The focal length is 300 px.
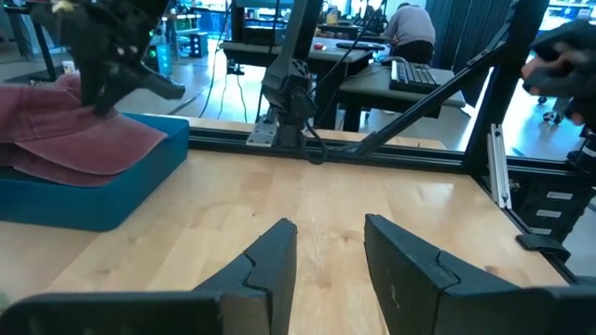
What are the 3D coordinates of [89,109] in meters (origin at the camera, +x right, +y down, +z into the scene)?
(-0.280, -0.081, 0.397)

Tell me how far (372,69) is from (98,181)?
1041 mm

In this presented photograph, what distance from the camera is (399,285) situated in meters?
0.077

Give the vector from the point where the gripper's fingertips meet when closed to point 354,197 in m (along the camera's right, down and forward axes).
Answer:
(0.076, 0.024, 0.372)

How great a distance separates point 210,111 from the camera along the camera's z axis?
328.4cm

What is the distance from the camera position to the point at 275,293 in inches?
2.52

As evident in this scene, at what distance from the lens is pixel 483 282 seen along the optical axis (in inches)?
2.34

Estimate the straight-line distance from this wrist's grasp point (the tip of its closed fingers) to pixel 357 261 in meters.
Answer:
0.270

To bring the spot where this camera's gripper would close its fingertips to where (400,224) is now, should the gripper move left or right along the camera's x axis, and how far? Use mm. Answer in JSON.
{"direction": "right", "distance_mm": 133}

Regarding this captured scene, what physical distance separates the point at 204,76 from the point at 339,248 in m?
4.788

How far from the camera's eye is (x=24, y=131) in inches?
13.75

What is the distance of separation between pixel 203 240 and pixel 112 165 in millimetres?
153

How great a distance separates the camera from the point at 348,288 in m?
0.322

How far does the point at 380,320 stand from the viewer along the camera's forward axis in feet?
0.952

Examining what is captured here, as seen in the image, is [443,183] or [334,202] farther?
[443,183]

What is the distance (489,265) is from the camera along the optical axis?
367 millimetres

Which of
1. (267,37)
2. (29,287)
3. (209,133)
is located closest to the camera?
(29,287)

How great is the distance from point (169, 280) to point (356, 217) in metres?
0.254

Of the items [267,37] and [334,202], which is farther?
[267,37]

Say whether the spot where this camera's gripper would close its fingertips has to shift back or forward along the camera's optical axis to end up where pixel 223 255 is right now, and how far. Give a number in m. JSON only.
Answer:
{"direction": "forward", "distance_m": 0.242}

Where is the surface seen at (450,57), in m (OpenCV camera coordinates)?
(1.990, -1.506, 3.974)

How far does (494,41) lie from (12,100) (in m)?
0.681

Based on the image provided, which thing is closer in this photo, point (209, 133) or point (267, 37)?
point (209, 133)

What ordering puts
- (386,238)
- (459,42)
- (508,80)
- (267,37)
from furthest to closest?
(459,42) > (267,37) > (508,80) > (386,238)

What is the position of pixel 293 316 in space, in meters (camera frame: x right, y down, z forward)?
(-0.006, 0.140, 0.287)

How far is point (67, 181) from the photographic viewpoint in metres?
0.353

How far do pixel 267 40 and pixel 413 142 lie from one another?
1.953ft
